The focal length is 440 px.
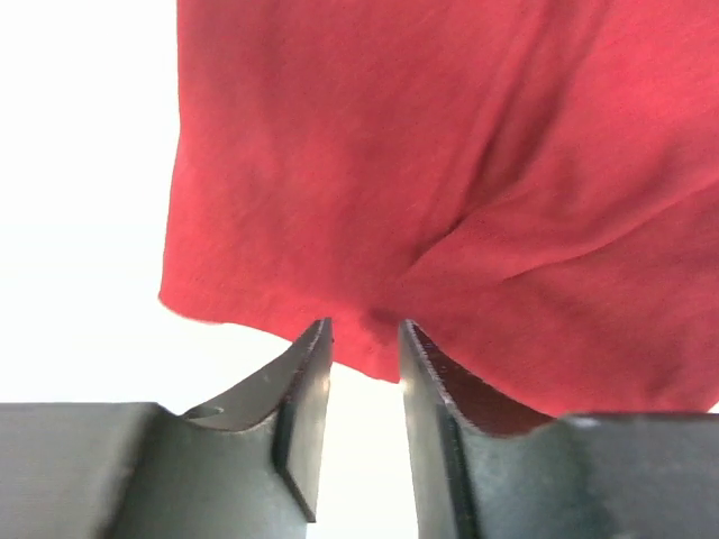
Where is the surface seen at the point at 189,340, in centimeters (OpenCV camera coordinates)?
(-9.0, 3.2, 22.2)

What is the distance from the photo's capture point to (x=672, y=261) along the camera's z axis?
0.142m

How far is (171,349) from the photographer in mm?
228

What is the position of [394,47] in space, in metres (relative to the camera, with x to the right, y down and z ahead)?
(0.008, -0.071, 0.136)

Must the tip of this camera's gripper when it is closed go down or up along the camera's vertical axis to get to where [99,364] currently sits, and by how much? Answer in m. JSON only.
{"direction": "down", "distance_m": 0.032}

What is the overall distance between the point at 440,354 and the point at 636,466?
0.079m

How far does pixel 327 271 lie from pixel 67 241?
0.443 feet

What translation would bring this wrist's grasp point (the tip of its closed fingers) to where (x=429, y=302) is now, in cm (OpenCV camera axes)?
(2.4, -0.8, 1.7)

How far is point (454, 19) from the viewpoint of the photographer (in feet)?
0.425

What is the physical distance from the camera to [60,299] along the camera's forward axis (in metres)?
0.231

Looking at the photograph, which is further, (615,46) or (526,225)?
(526,225)

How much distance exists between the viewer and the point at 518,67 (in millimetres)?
129

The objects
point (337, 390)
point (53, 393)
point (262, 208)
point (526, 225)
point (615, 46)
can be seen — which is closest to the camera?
point (615, 46)

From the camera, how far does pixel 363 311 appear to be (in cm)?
18.0

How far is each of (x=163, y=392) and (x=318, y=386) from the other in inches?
6.85

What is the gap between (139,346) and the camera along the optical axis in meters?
0.232

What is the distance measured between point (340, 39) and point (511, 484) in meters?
0.136

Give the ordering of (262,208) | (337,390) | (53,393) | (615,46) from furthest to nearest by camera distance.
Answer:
1. (53,393)
2. (337,390)
3. (262,208)
4. (615,46)

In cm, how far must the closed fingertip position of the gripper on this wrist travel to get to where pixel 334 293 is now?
3.6

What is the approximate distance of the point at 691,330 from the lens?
15.0cm

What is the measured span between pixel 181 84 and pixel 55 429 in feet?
0.479

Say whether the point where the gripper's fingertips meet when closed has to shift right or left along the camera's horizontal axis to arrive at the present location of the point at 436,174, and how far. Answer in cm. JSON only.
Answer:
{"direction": "right", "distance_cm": 2.4}

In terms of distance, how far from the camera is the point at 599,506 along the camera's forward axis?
30 millimetres

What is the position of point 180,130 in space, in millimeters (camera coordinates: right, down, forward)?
(-68, -53, 159)

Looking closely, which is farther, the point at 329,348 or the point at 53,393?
the point at 53,393

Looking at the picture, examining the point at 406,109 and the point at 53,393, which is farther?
the point at 53,393

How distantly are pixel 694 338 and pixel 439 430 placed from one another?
0.134 m
